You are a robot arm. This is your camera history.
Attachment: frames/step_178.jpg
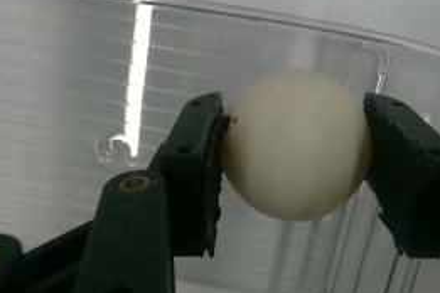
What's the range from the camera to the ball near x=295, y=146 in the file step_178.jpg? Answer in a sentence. Measured from the camera, the ball near x=295, y=146 in the file step_178.jpg is 75 mm away.
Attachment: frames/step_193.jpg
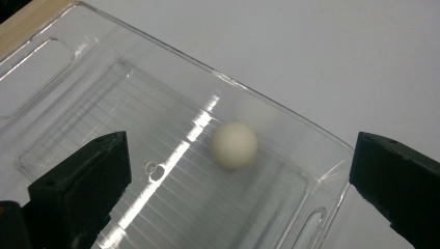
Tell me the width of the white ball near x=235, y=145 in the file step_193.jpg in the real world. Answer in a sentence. The true width of the white ball near x=235, y=145 in the file step_193.jpg is 41 mm.
